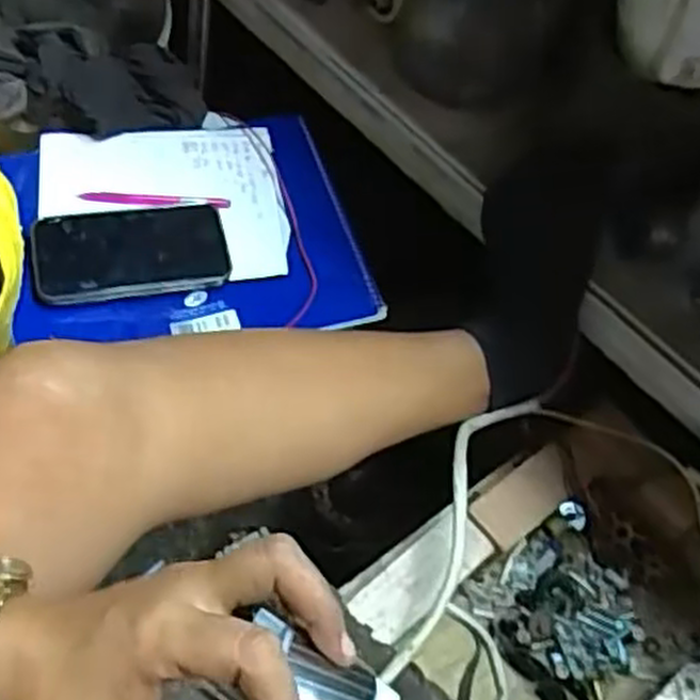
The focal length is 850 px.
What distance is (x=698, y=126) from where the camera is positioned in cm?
66.0

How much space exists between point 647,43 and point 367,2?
27.4 cm

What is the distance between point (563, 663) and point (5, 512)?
1.348 feet

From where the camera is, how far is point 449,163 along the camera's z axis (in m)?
0.75

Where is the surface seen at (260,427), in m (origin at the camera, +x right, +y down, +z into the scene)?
(-0.051, 0.040, 0.462)

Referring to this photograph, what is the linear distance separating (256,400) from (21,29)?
1.675ft

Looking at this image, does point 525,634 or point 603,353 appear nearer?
point 525,634

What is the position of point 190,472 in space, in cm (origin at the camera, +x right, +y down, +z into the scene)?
(-8.1, 6.0, 42.0)

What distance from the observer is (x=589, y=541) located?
70.4cm

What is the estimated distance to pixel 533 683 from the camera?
2.108ft

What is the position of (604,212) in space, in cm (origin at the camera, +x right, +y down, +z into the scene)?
(19.7, -11.3, 71.2)

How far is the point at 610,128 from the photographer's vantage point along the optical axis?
69.7 cm

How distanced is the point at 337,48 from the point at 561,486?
431 millimetres

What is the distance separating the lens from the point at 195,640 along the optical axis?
0.30m

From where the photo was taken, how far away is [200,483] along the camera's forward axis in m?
0.43

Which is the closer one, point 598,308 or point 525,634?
point 525,634

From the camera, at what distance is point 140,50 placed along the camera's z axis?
74.9cm

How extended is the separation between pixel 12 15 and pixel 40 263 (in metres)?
0.30

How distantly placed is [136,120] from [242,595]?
0.54 meters

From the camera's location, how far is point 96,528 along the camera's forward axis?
15.49 inches
